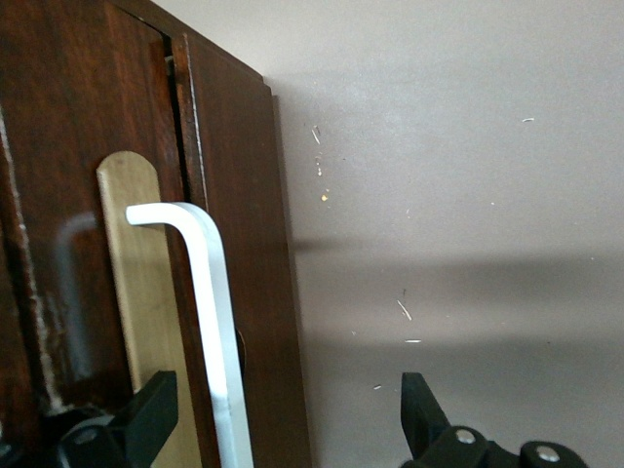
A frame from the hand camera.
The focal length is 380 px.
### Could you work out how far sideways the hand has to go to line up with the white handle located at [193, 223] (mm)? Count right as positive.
-32

